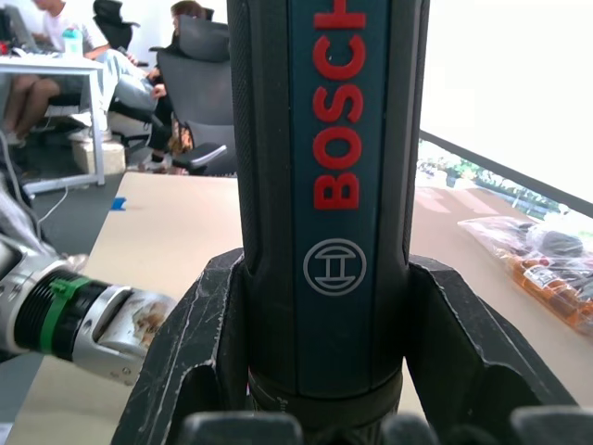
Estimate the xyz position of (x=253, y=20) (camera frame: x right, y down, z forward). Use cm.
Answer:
(-0.7, -3.2, 5.9)

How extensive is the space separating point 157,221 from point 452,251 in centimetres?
45.0

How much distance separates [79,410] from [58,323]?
8.5 centimetres

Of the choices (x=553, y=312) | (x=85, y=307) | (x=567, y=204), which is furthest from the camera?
(x=567, y=204)

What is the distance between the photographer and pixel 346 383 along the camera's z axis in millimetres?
76

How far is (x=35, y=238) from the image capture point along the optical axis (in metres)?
0.26

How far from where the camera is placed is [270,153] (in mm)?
63

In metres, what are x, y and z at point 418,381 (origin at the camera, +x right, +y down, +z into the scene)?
(0.026, 0.035, 0.078)

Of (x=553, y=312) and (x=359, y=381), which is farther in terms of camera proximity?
(x=553, y=312)

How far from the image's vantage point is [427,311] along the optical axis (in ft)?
0.24

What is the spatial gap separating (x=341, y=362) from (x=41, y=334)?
0.770ft

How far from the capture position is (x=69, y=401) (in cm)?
27.0

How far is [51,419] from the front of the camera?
0.26 metres

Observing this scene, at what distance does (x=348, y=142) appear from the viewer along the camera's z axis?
6.2 cm

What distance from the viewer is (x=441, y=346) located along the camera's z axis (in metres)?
0.07

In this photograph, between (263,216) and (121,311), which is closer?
(263,216)

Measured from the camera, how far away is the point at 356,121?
0.06m

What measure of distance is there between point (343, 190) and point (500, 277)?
540 mm

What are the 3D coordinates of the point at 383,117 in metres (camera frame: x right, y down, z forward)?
(0.015, -0.017, 0.062)

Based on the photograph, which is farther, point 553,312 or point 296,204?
point 553,312

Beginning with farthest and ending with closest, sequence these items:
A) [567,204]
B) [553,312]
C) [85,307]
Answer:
1. [567,204]
2. [553,312]
3. [85,307]
